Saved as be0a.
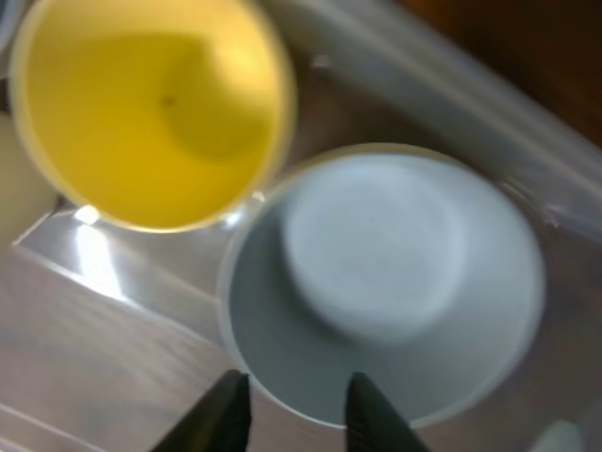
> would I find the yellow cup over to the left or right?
left
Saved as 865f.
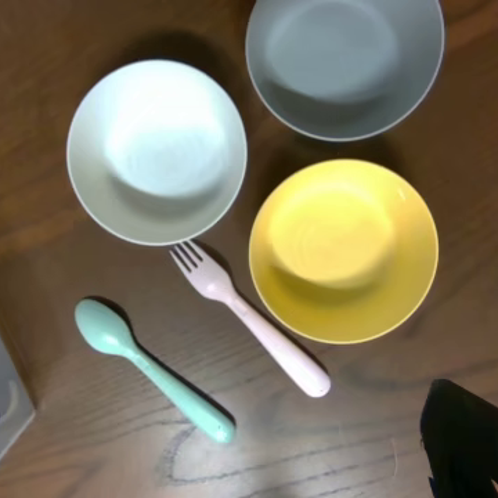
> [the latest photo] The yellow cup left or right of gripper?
right
